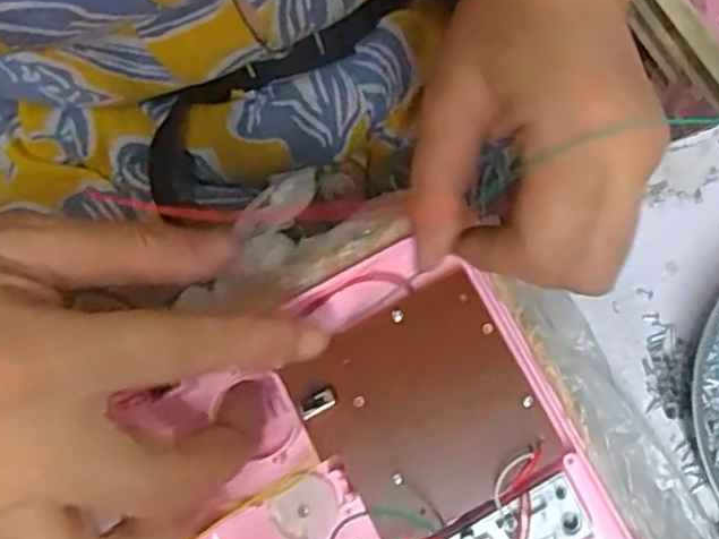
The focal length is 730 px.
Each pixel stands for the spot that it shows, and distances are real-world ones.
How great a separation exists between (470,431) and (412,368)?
1.15 inches

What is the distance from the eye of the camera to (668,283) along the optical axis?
281 mm

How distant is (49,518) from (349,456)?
0.288ft

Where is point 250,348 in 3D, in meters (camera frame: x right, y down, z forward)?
(-0.031, 0.023, 0.232)

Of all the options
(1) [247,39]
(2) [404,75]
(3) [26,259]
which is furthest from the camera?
(2) [404,75]

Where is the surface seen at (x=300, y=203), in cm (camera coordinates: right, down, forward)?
(-2.1, -2.6, 28.8)

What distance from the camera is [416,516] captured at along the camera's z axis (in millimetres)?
248

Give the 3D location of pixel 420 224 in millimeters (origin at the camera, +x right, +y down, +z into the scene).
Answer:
(21, -15, 237)

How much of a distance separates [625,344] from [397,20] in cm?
19.4

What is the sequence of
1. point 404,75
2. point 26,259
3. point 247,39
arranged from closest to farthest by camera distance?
point 26,259, point 247,39, point 404,75

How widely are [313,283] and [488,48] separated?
0.342ft

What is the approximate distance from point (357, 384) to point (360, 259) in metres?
0.043

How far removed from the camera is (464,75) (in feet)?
0.734

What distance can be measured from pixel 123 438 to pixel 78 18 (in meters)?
0.125

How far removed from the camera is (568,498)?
0.240 meters

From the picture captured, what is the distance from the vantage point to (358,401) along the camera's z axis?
0.847 feet

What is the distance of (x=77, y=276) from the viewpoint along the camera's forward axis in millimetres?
231

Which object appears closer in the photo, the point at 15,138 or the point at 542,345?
the point at 542,345

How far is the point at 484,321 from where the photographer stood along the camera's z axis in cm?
25.7

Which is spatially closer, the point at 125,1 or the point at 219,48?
the point at 125,1

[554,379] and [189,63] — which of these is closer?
[554,379]

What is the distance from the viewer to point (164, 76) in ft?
1.046

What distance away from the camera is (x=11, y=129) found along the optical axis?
0.387 m
